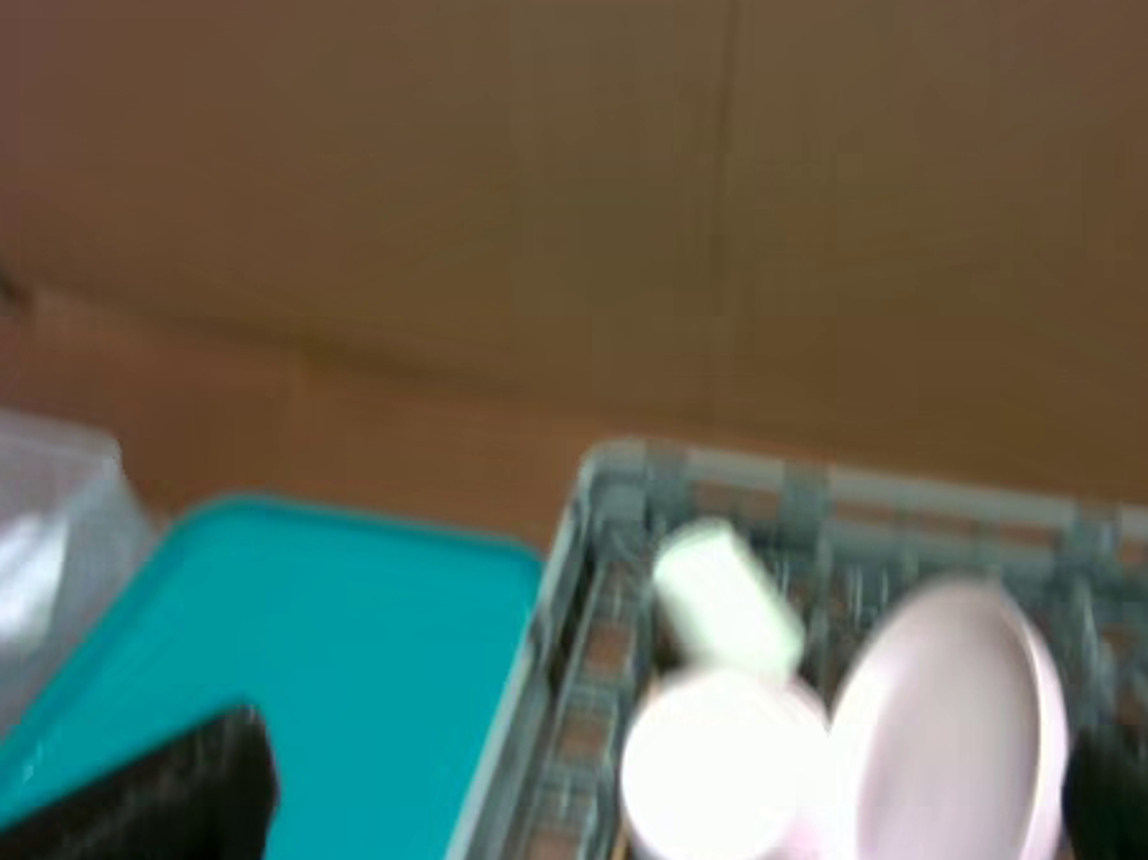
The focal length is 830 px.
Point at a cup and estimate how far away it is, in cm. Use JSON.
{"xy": [725, 598], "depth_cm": 47.1}
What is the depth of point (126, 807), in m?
0.069
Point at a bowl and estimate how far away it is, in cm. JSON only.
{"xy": [725, 779], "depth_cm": 39.9}
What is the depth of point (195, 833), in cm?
7.9
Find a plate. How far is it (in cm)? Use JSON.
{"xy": [952, 741], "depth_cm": 39.8}
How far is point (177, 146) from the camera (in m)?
0.684
